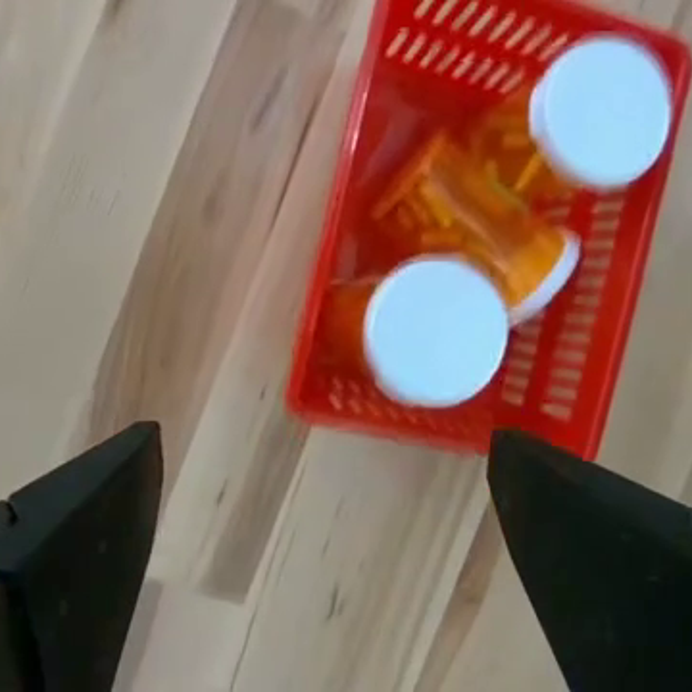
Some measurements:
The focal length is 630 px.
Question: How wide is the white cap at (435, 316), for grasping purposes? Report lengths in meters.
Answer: Around 0.046 meters across.

